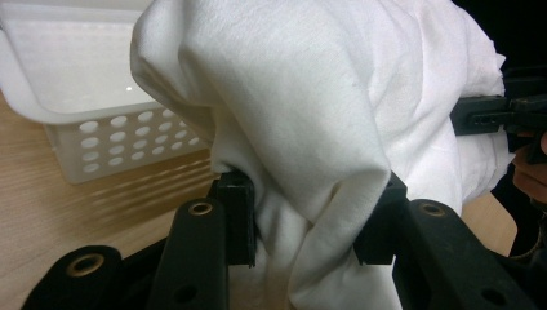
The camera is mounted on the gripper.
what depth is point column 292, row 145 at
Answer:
Roughly 2.9 inches.
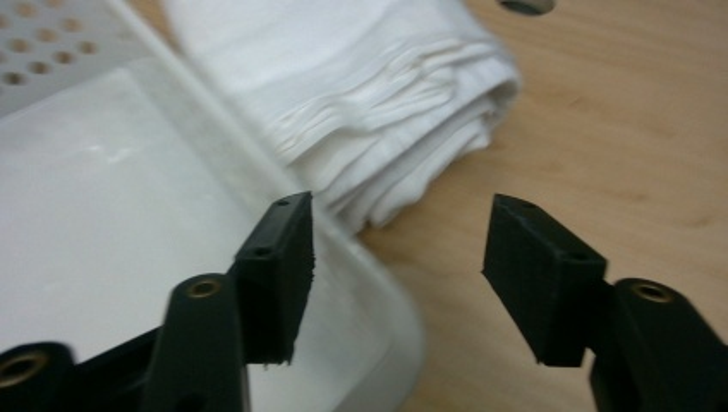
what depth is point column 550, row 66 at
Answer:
Roughly 10.5 inches.
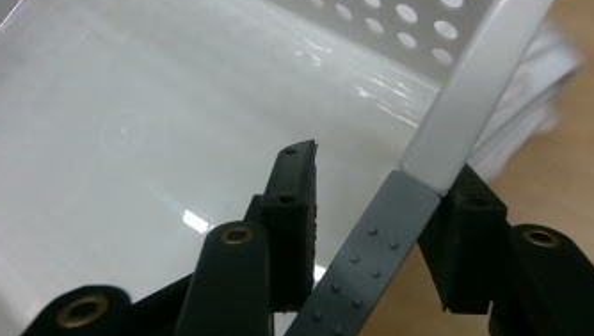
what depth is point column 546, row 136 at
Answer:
Roughly 9.2 inches.
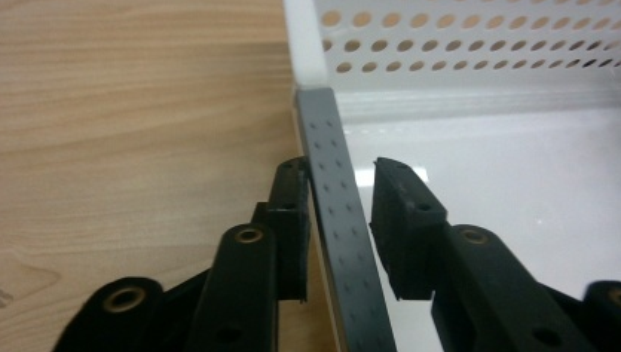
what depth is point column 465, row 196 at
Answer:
Roughly 7.5 inches.
